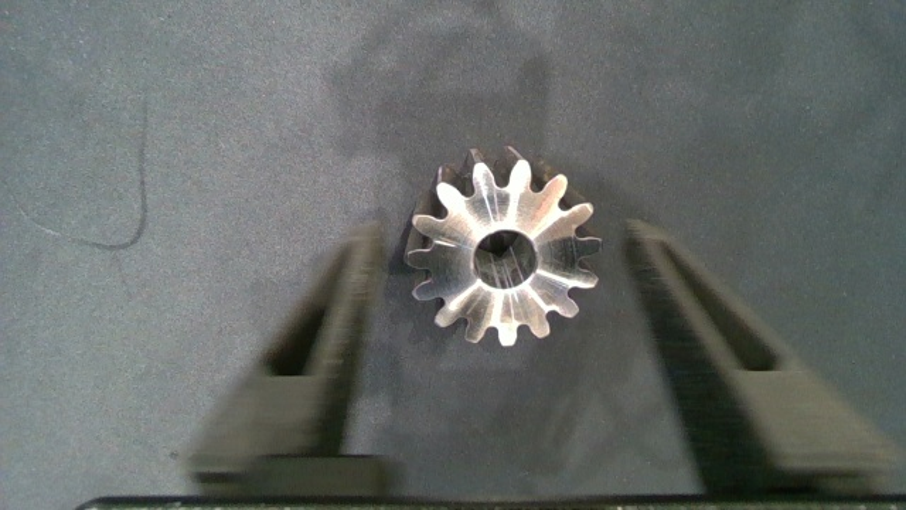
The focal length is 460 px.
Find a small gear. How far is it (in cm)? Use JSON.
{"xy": [501, 254], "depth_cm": 11.6}
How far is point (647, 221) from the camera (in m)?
0.145
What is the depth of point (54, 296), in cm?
14.9
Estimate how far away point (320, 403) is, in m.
0.072
